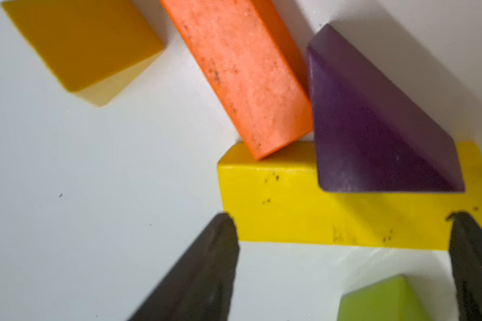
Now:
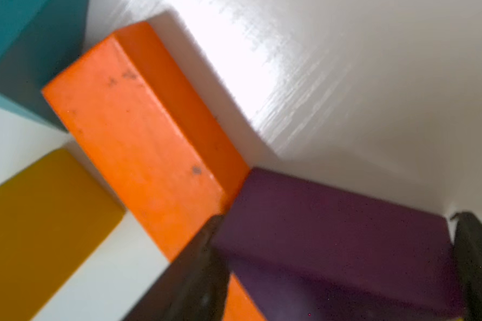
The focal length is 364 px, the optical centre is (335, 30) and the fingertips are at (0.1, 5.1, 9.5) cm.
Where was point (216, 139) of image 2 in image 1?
out of view
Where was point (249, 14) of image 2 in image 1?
out of view
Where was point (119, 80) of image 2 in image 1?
out of view
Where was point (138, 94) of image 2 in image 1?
out of view
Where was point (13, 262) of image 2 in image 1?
[83, 42]
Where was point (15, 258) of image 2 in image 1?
[84, 40]
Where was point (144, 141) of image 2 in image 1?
out of view
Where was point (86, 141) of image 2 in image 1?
out of view
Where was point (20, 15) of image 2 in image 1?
out of view
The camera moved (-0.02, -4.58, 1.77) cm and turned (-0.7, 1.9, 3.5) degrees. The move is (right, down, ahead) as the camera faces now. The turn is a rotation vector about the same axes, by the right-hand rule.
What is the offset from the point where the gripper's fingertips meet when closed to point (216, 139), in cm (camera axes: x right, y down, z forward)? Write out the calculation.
Match in image 1: out of view, so can't triangulate
Depth by eye ≈ 10.1 cm
Right of the camera ≈ -3.3 cm
Down from the camera ≈ 2.8 cm
From the fingertips = (right, down, depth) - fingertips = (-3.3, 2.8, 10.1) - (0.1, 5.1, 9.5) = (-3.4, -2.3, 0.6) cm
If I closed now, would that point be between the fingertips? maybe
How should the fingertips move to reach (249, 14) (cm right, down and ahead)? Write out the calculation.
Match in image 1: out of view, so can't triangulate
Depth by eye ≈ 9.9 cm
Right of the camera = (x - centre x) * depth / focal length = (249 - 335) * 9.9 / 364 = -2.3 cm
Down from the camera = (y - centre y) * depth / focal length = (14 - 30) * 9.9 / 364 = -0.4 cm
From the fingertips = (right, down, depth) - fingertips = (-2.3, -0.4, 9.9) - (0.1, 5.1, 9.5) = (-2.4, -5.5, 0.4) cm
If I closed now, would that point be between the fingertips? no
